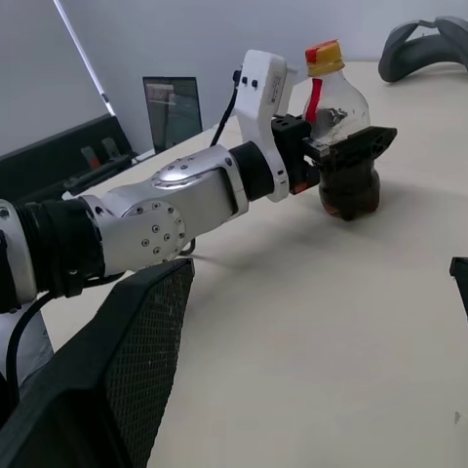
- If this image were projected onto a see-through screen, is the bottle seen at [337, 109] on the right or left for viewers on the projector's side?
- Right
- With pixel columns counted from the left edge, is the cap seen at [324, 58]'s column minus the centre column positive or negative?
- Positive
